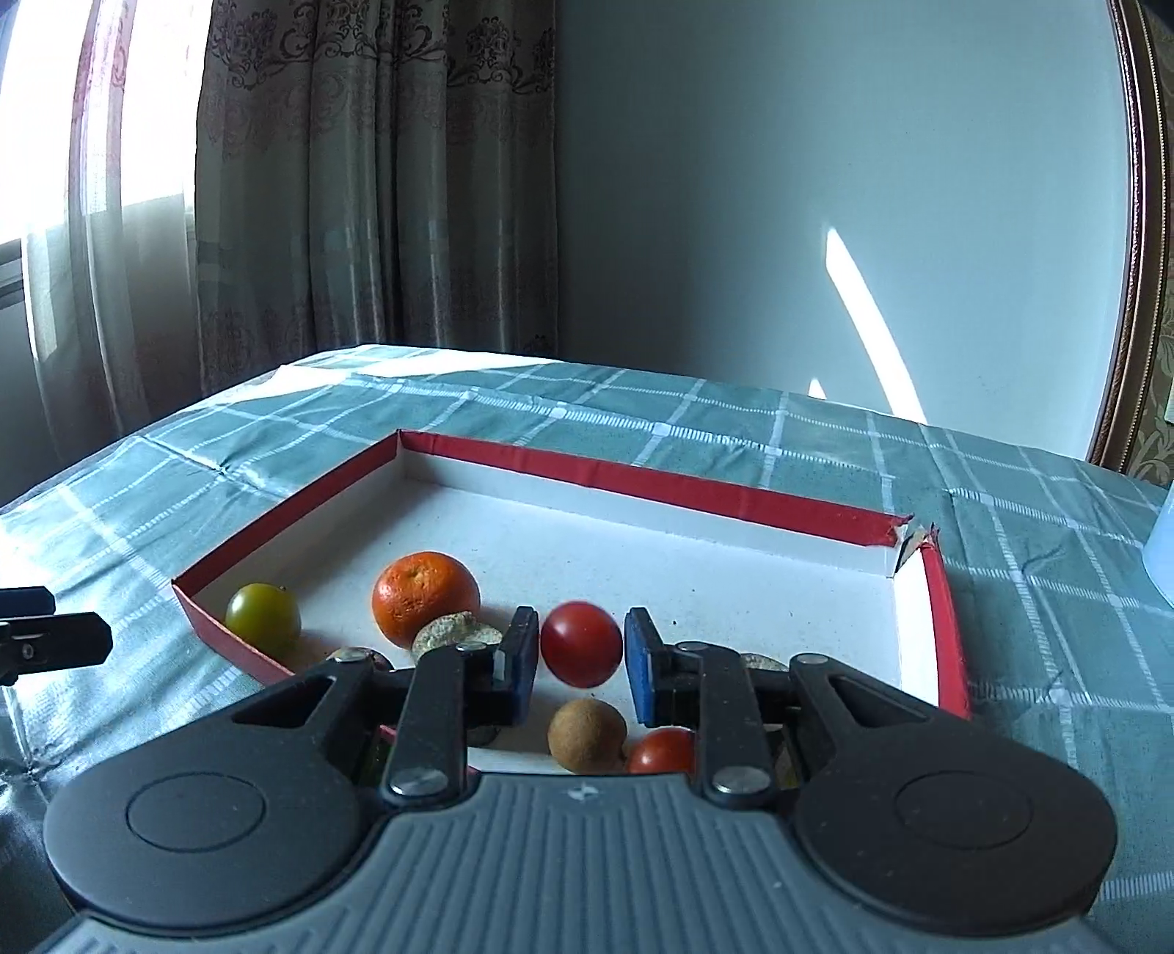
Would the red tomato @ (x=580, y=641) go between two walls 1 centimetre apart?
no

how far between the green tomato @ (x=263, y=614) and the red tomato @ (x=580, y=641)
approx. 151 millimetres

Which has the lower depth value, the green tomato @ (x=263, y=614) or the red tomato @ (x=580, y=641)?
the red tomato

